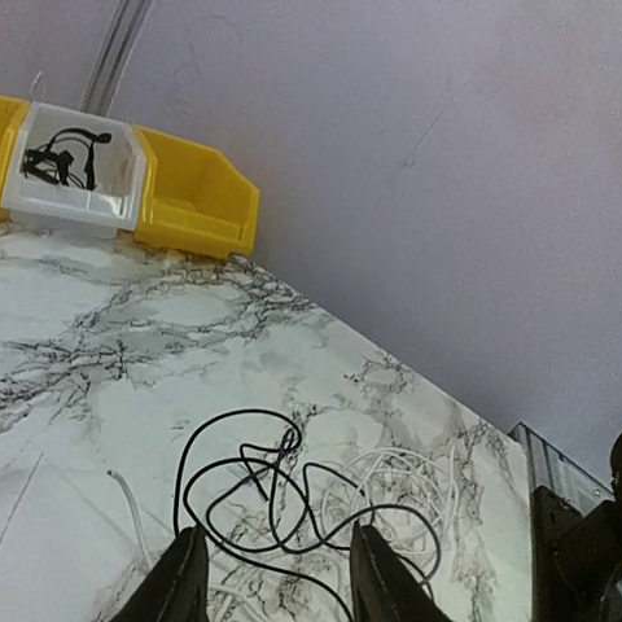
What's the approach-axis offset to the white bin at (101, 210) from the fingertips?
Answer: That'd be 0.287 m.
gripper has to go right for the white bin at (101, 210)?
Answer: no
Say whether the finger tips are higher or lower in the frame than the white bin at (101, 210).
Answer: In the frame, the finger tips appear lower than the white bin at (101, 210).
